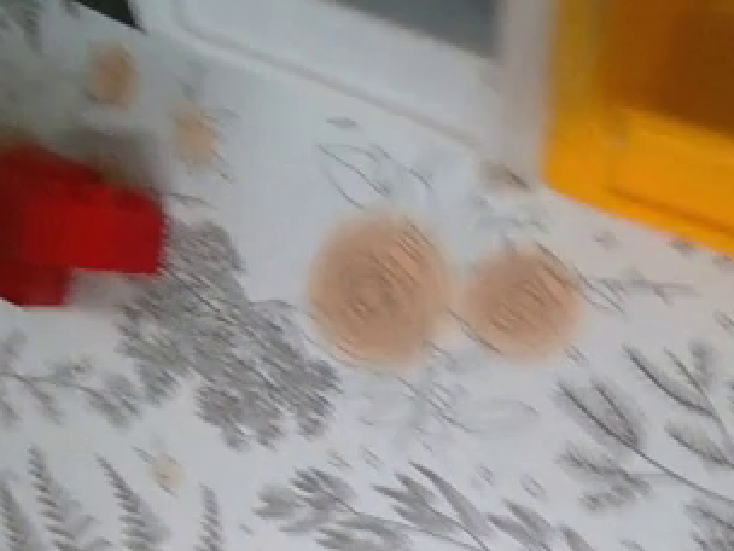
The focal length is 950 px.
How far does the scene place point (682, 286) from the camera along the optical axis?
23.2cm

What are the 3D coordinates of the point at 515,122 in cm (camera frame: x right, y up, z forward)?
(3.1, 3.2, 20.5)

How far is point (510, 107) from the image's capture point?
203mm

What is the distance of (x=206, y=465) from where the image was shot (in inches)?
11.44

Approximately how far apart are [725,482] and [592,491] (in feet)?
0.108

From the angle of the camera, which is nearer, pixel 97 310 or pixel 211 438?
pixel 211 438

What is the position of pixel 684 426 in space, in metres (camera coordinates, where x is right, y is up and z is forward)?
(0.079, -0.037, 0.230)

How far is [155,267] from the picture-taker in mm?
299

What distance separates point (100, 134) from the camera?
312 millimetres

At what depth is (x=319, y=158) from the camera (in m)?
0.277

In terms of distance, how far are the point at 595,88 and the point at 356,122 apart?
0.096 meters

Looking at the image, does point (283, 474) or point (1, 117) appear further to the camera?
point (1, 117)

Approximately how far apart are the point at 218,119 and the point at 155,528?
0.427 ft

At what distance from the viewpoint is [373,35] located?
0.221 meters

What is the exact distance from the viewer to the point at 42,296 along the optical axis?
0.307 m

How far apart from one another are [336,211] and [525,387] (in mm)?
74

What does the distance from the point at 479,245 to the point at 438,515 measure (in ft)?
0.246

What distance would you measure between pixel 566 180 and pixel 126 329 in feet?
0.524

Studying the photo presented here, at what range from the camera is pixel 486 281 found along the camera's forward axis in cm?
25.4

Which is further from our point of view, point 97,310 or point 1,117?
point 1,117

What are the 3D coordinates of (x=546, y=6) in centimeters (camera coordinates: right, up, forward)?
(3.3, 4.9, 17.9)

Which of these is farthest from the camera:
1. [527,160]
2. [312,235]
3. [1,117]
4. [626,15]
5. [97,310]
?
[1,117]

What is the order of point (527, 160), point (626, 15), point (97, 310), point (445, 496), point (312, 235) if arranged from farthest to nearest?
point (97, 310) > point (312, 235) > point (445, 496) > point (527, 160) > point (626, 15)
